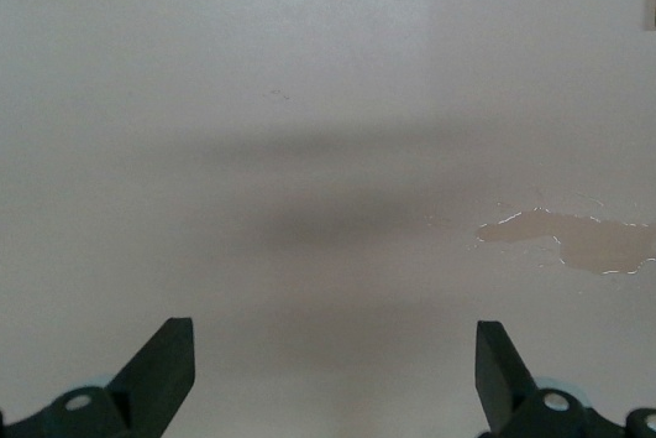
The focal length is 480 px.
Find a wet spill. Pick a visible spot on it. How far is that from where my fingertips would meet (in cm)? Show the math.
Where the fingertips would meet: at (336, 331), depth ≈ 16.4 cm
Wet spill: at (598, 246), depth ≈ 56.8 cm
Ahead = object depth - fingertip depth = 56.8 - 16.4 = 40.4 cm
Right of the fingertips ≈ 28.7 cm
Down from the fingertips ≈ 5.3 cm
Straight-line distance = sqrt(ahead^2 + right^2 + down^2) = sqrt(40.4^2 + 28.7^2 + 5.3^2) = 49.8 cm
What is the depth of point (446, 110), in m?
0.522
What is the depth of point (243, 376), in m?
0.571
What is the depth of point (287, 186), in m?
0.528
